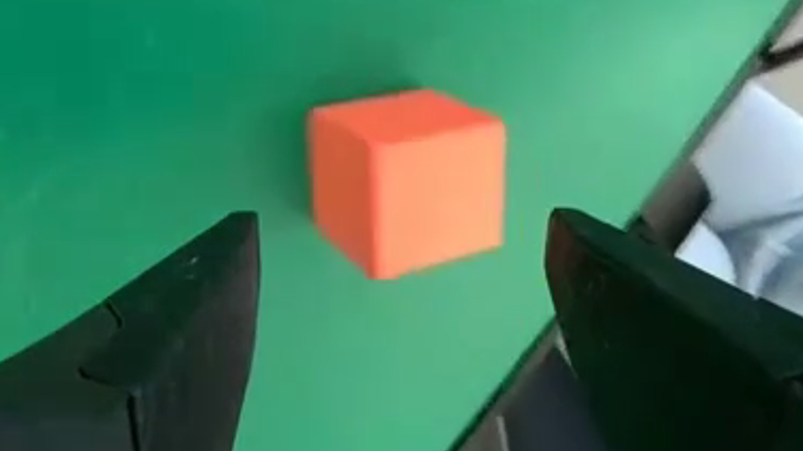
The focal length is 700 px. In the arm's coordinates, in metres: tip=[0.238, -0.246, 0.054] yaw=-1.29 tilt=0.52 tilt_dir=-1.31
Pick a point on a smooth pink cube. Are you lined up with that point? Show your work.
Smooth pink cube: pixel (409, 179)
Spot straight below the gripper: (260, 134)
Gap right in the picture ≈ 0.016 m
Gap up in the picture ≈ -0.001 m
Picture right, in the arm's axes = (cos(yaw), sin(yaw)) = (cos(-1.29), sin(-1.29)) = (0.277, -0.961)
Picture up, in the arm's axes = (-sin(yaw), cos(yaw)) = (0.961, 0.277)
Move = gap right * picture right + gap up * picture up = 0.016 * (0.277, -0.961) + (-0.001) * (0.961, 0.277) = (0.003, -0.016) m
New position = tip + move = (0.238, -0.246) + (0.003, -0.016) = (0.241, -0.262) m
Distance to move = sqrt(0.003^2 + (-0.016)^2) = 0.016 m
Lined up (within 0.02 m)? 0.016 < 0.02, so yes
